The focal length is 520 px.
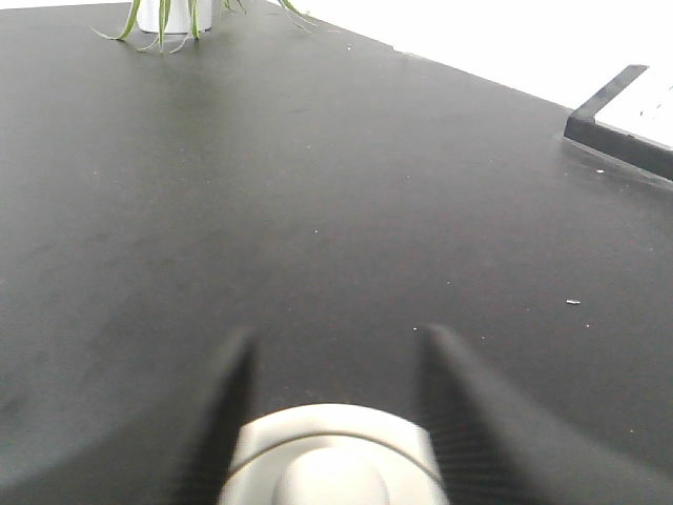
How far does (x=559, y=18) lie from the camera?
641 millimetres

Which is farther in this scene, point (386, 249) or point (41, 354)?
point (386, 249)

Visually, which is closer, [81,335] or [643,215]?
[81,335]

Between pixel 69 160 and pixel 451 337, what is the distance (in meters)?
0.377

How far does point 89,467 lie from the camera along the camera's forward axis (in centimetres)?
6.8

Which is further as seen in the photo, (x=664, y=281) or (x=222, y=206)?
(x=222, y=206)

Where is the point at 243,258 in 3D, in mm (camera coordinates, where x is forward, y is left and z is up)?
(345, 62, -17)

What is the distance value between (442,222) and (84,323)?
0.831ft

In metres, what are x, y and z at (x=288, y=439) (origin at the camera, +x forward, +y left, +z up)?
(0.127, 0.012, -0.050)

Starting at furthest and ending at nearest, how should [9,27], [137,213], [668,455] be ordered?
1. [9,27]
2. [137,213]
3. [668,455]

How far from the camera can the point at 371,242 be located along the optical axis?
14.52 inches

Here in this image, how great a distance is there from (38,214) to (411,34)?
2.255 ft

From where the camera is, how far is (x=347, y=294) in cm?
31.7

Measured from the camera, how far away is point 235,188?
43.2cm

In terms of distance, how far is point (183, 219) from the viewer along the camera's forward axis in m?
0.386

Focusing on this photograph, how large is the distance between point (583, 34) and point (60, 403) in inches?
25.42

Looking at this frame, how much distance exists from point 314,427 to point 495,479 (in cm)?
6.5

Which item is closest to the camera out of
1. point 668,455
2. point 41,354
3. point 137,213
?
point 668,455

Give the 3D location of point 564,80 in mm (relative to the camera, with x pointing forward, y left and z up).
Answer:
(658, -287, 193)

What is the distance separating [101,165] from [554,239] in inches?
15.04

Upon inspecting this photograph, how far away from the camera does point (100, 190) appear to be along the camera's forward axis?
421mm

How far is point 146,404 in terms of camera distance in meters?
0.242

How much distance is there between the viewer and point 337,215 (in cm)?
40.0
